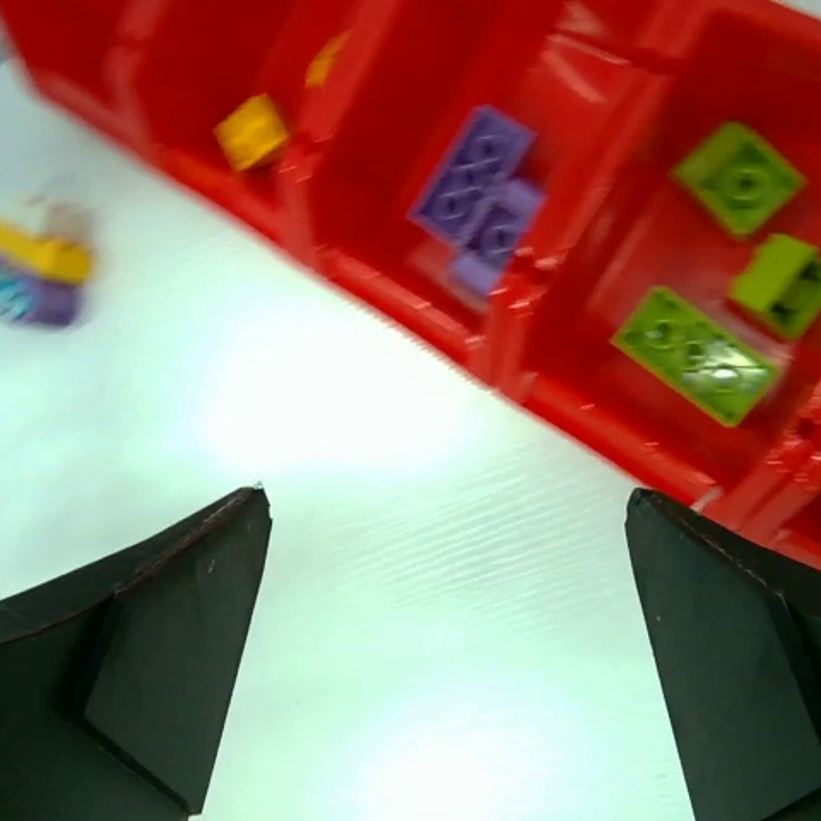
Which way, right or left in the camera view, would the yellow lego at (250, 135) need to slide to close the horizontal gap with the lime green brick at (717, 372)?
right
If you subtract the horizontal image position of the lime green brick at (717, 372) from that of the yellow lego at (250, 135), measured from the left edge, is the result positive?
no
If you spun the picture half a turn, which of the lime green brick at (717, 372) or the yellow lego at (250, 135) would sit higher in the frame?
the lime green brick
